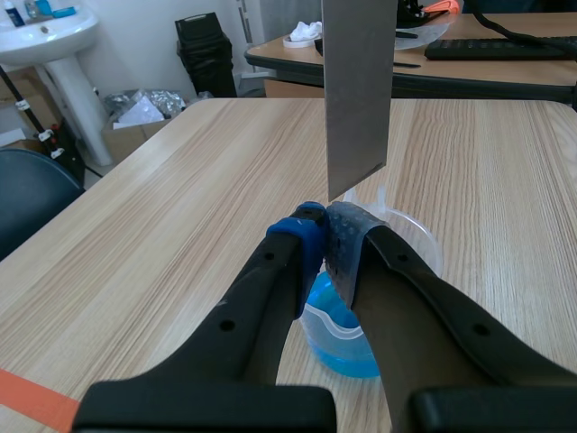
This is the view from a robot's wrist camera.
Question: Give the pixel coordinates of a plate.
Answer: (359,91)

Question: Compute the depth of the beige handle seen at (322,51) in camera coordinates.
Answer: I don't see any beige handle in this image.

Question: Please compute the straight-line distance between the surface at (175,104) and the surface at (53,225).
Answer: ~1.859 meters

